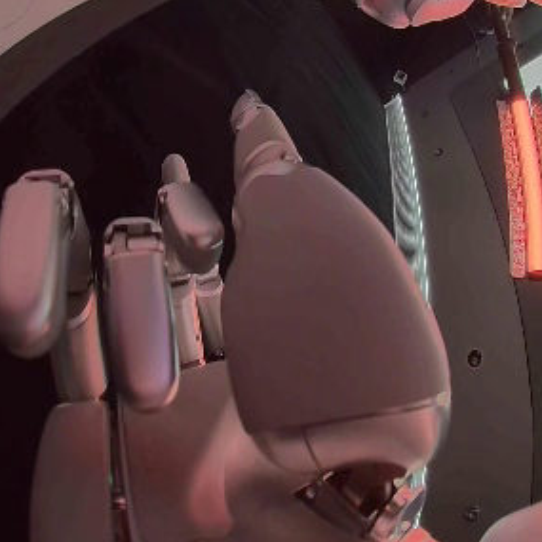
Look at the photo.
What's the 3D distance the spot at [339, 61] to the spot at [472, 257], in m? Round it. 1.42 m.
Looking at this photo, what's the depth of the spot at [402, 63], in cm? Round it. 206 cm.
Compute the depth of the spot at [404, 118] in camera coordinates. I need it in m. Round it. 2.06 m.
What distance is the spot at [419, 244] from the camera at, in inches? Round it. 58 in.
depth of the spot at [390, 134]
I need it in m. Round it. 2.12 m.
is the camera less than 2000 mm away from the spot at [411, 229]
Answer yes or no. Yes.
